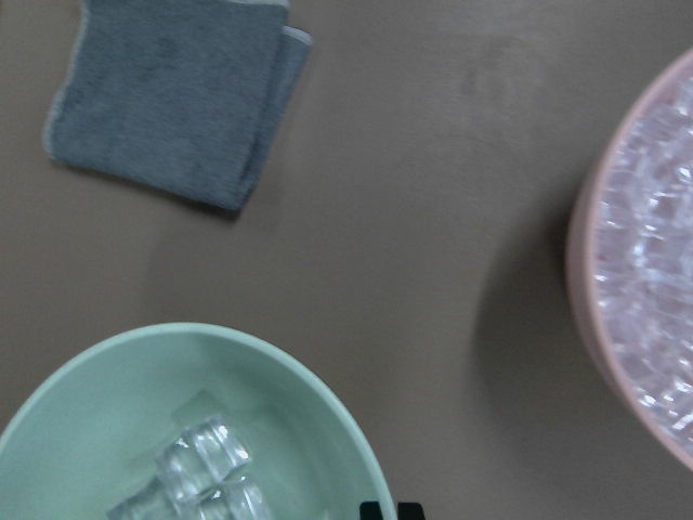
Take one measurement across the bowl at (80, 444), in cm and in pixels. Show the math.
Physical span ≈ 12.3 cm
Opposite edges: (11, 421), (354, 421)
Apparent span = 354 − 11 = 343 px
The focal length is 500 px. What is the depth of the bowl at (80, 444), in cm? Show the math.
Distance = focal length × physical span ÷ apparent span = 500 × 12.3 ÷ 343 = 17.9 cm
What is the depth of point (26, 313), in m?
0.297
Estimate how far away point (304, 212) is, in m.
0.293
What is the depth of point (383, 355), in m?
0.285
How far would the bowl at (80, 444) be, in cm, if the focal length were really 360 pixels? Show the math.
Distance = focal length × physical span ÷ apparent span = 360 × 12.3 ÷ 343 = 12.9 cm
